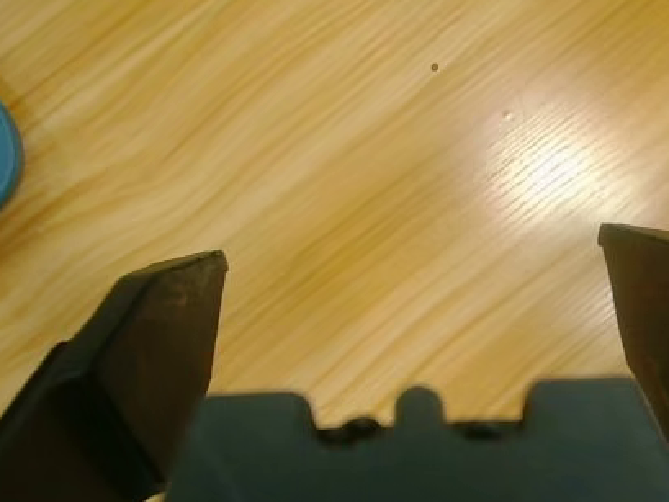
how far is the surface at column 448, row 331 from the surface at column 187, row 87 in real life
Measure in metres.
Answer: My estimate is 0.180 metres.
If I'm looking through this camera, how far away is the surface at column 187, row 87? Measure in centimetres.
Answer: I'd estimate 25.4 centimetres.
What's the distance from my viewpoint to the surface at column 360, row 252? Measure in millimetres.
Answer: About 255 millimetres from the camera.
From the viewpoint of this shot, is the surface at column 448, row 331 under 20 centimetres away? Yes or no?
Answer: no
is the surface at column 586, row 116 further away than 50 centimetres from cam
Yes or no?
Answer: no
